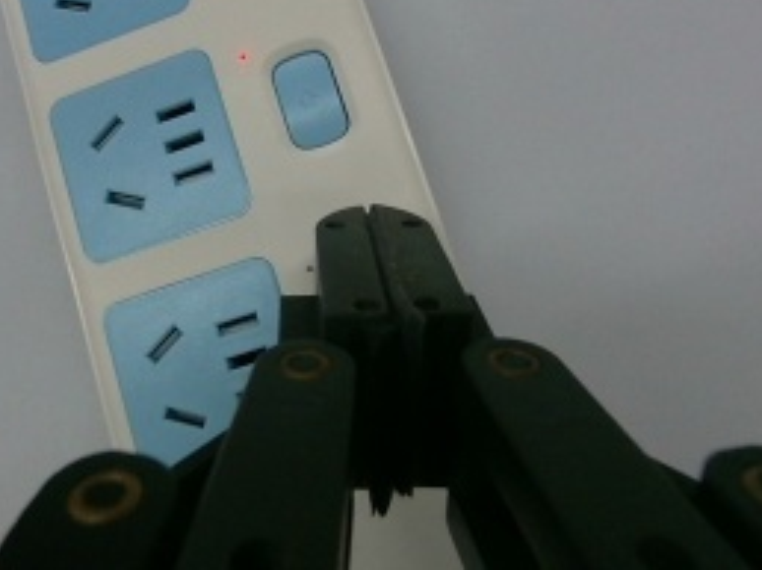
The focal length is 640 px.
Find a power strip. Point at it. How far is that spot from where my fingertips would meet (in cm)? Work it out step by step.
Where the fingertips would meet: pixel (370, 258), depth: about 11.4 cm
Power strip: pixel (214, 101), depth: about 12.1 cm
Ahead = object depth - fingertip depth = 12.1 - 11.4 = 0.7 cm
Right of the fingertips: about -2.9 cm
Down from the fingertips: about -2.9 cm
Total distance = sqrt(ahead^2 + right^2 + down^2) = sqrt(0.7^2 + (-2.9)^2 + (-2.9)^2) = 4.2 cm
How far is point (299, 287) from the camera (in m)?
0.12
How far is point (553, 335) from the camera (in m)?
0.14
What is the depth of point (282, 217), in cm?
11.7
